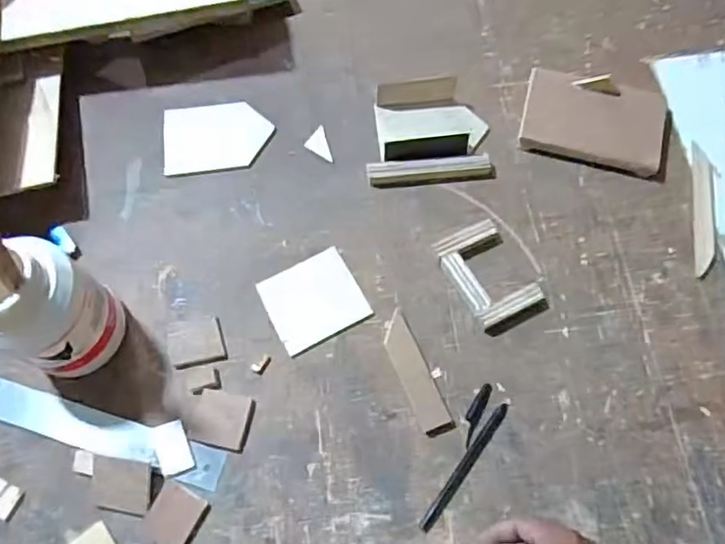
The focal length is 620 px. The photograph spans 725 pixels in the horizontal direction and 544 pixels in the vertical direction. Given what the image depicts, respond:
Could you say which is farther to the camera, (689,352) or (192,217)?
(192,217)

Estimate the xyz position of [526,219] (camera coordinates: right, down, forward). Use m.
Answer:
(0.175, -0.056, 0.661)

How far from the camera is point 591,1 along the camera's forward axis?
0.751 metres

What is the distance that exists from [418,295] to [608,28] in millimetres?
410

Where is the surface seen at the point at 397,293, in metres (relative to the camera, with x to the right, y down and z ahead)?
(0.036, 0.022, 0.625)

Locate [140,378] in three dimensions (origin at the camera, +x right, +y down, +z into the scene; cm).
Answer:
(-21.6, 10.4, 59.5)

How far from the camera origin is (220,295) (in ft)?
2.063

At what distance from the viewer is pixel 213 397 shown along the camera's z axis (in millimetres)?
589

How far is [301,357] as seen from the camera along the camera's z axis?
604 millimetres

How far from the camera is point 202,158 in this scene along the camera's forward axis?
0.686m

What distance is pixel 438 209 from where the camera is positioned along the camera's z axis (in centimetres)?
65.3

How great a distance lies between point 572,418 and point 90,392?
1.522 feet

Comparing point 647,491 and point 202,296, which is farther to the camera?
point 202,296

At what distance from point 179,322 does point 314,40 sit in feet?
1.214

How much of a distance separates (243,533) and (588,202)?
479 millimetres

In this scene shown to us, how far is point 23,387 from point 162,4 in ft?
1.388

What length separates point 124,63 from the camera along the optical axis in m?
0.710

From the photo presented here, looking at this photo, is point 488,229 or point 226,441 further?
point 488,229

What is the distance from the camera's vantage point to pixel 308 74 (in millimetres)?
722

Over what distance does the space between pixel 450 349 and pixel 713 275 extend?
0.281m

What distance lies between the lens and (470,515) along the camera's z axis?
1.819 ft
